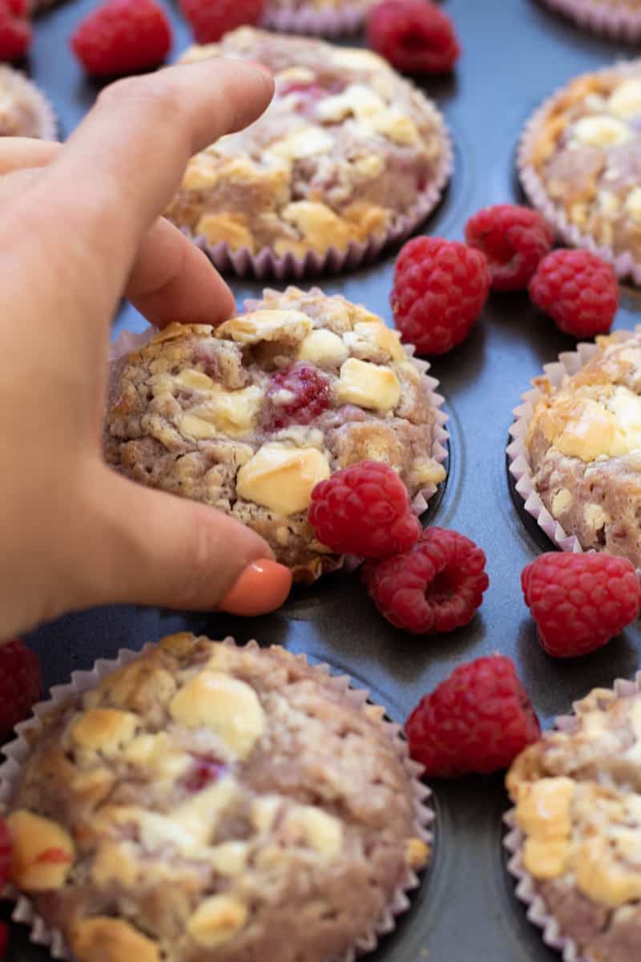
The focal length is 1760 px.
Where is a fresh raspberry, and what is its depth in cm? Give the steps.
Position in the image: (473, 721)
Opposite edges: (415, 759), (523, 687)
Size in the image = √((523 - 415)² + (759 - 687)²) = 130 px
Real size ≈ 2.3 cm
Distance from the camera = focal length × real size / size in the image = 1760 × 2.3 / 130 = 31.1 cm
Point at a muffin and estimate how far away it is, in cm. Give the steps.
Position in the image: (272, 414)
Opposite edges: (105, 420), (437, 409)
Size in the image = √((437 - 105)² + (420 - 409)²) = 332 px
Real size ≈ 6.9 cm
Distance from the camera = focal length × real size / size in the image = 1760 × 6.9 / 332 = 36.6 cm
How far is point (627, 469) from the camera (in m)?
0.359
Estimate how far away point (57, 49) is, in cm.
51.4
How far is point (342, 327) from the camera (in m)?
0.380
